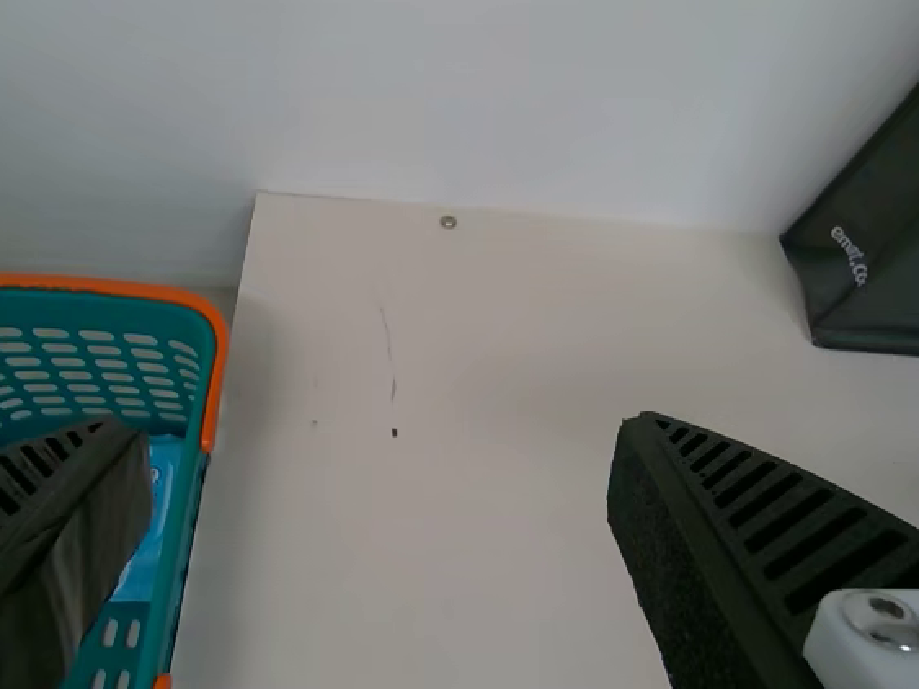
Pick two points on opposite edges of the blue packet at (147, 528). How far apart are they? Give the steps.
Physical size ~ 13.3 cm
Endpoints: (130, 600), (170, 436)
Size in the image = sqrt((170 - 130)**2 + (600 - 436)**2) = 169 px
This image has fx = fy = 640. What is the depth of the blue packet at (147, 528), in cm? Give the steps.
Distance = focal length * physical size / size in the image = 640 * 13.3 / 169 = 50.4 cm
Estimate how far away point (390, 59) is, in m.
0.452
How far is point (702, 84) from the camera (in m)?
0.466
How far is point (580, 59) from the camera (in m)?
0.451
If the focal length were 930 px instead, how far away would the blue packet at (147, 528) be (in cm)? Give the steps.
Distance = focal length * physical size / size in the image = 930 * 13.3 / 169 = 73.2 cm
